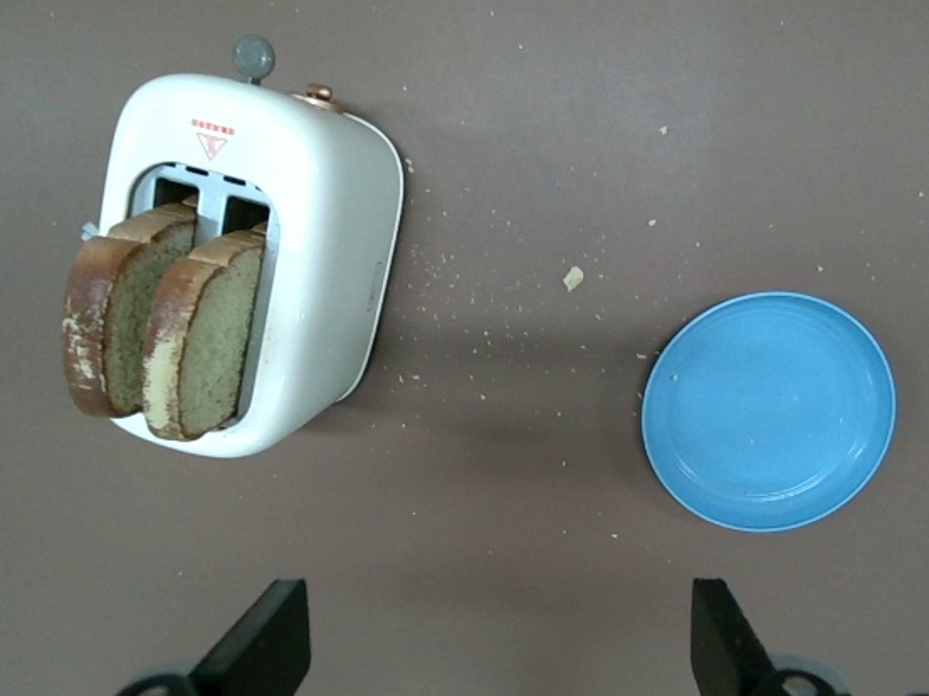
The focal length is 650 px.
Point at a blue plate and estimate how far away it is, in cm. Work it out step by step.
Position in the image: (770, 397)
Edge pixels: (642, 411), (894, 411)
Apparent size = 894 - 642 = 252 px
True size ≈ 19.7 cm
Distance from the camera = focal length × true size / apparent size = 650 × 19.7 / 252 = 50.8 cm
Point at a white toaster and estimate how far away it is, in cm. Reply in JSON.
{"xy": [296, 163], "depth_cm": 35.4}
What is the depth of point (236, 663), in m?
0.115
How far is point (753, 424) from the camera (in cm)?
53.0
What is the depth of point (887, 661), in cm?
57.5
